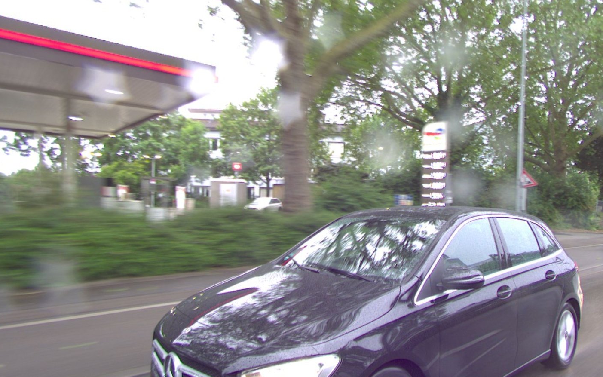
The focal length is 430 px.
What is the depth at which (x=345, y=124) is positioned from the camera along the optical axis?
32119mm

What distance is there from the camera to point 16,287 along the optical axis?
250 inches

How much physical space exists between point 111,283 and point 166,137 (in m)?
48.1

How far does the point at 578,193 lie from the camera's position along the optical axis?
93.1ft

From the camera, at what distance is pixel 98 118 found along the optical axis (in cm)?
2207

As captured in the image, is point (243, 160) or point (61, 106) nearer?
point (61, 106)

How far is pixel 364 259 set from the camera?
4539 millimetres

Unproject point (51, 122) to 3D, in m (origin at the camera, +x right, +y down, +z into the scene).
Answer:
(-13.29, -3.37, 23.45)

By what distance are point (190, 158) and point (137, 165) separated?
207 inches

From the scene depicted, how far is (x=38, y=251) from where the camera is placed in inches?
261

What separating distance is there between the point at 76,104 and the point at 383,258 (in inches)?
703

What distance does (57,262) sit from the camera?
6.98m

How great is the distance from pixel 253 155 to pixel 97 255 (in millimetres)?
38496

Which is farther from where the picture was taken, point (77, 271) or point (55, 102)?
point (55, 102)

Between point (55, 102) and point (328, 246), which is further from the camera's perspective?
point (55, 102)

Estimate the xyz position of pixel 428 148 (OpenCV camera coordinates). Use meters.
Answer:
(4.73, -1.42, 15.72)

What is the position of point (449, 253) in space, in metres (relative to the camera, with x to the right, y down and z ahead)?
(1.34, 0.57, 3.78)

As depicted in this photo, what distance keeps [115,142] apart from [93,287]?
39496 millimetres

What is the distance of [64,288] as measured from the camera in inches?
255

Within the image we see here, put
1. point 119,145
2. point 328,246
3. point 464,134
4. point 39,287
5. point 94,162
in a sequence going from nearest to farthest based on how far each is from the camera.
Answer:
point 328,246
point 39,287
point 464,134
point 119,145
point 94,162

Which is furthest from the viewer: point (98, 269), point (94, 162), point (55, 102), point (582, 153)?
point (94, 162)

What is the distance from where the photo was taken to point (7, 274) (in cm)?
616

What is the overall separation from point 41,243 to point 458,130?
27510mm
